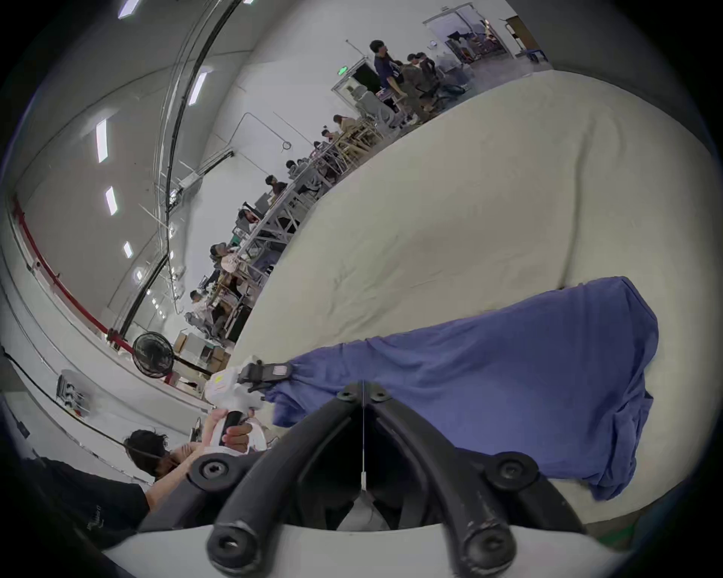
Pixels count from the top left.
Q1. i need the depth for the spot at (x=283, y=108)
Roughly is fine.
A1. approximately 524 centimetres

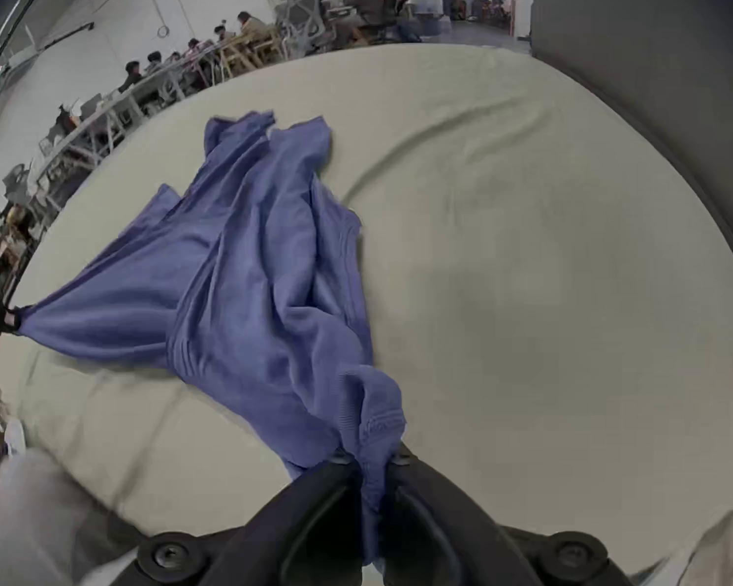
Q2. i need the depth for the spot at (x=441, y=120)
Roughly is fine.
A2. approximately 36 centimetres

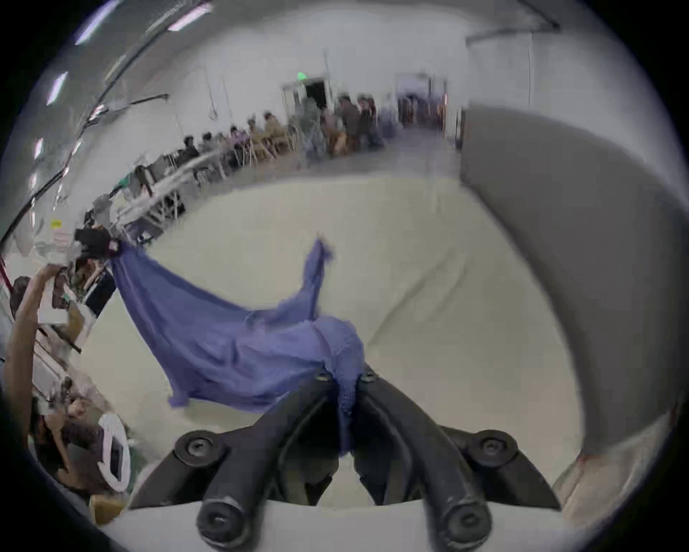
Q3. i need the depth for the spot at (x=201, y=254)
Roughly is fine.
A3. approximately 76 centimetres

